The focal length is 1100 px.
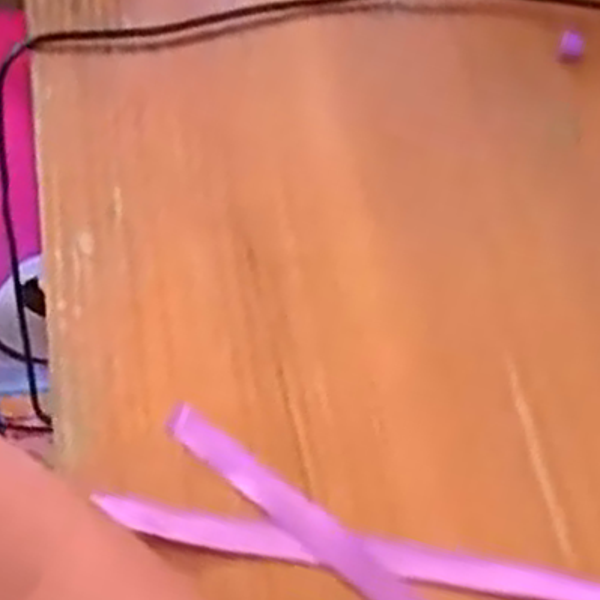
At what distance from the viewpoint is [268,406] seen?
335 mm

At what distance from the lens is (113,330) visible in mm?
351

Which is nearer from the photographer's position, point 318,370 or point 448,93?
point 318,370

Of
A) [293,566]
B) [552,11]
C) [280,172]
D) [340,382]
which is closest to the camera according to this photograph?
[293,566]

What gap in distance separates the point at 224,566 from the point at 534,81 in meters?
0.22

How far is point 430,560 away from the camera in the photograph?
0.31 m

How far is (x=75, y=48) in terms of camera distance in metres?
0.42

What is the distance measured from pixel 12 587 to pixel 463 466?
14.1 cm

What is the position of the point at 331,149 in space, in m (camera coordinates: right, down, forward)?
(0.011, -0.055, 0.397)

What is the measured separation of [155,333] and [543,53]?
0.616ft

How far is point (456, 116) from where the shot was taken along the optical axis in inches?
15.93

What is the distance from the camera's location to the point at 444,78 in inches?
16.37

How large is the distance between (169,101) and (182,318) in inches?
3.75

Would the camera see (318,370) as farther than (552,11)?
No

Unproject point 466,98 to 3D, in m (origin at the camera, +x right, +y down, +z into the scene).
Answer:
(0.062, -0.075, 0.410)

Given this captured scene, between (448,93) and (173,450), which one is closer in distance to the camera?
(173,450)

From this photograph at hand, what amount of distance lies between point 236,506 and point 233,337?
0.187 feet

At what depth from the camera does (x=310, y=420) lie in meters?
0.33

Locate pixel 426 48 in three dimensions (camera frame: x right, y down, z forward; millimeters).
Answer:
(49, -97, 424)

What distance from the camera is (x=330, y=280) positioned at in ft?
1.18

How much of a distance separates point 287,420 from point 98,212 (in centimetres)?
10.3

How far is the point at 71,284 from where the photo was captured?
36.0 centimetres

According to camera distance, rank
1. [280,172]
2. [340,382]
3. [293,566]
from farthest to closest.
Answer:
[280,172], [340,382], [293,566]
